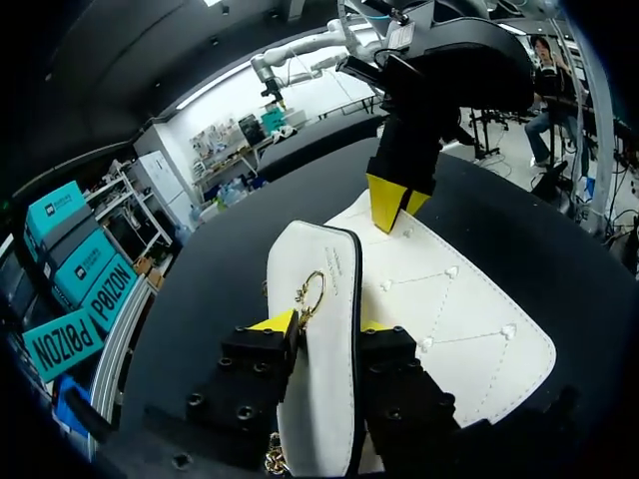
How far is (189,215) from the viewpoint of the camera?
3.76m

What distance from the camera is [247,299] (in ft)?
0.82

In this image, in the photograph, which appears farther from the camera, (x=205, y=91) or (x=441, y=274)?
(x=205, y=91)

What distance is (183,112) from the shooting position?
3.52 meters

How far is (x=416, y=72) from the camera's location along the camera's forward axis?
9.4 cm

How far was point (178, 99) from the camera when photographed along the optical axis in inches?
120.35

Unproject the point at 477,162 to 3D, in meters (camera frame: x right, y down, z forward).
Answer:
(1.590, -0.758, 1.578)

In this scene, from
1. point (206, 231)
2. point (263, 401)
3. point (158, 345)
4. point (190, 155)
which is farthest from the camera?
point (190, 155)

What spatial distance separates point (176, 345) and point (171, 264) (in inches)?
149.75

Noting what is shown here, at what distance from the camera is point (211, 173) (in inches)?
162.22

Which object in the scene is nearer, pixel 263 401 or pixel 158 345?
pixel 263 401

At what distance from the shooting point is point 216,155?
4233 millimetres

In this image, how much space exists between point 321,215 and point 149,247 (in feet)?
11.49

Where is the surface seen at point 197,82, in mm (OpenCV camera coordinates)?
(-2579, -3293, 2996)

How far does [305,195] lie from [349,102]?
15.042 ft

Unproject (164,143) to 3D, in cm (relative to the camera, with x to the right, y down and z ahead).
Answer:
(-337.5, -206.4, 334.9)

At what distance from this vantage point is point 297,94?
364.7 cm

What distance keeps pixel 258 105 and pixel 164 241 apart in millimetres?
3415

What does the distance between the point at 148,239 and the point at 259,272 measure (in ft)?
11.81

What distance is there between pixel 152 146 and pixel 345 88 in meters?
4.44

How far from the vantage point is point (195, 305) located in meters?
0.29

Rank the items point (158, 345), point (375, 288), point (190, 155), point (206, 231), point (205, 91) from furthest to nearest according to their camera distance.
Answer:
point (190, 155) → point (205, 91) → point (206, 231) → point (158, 345) → point (375, 288)

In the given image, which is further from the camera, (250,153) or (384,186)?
(250,153)
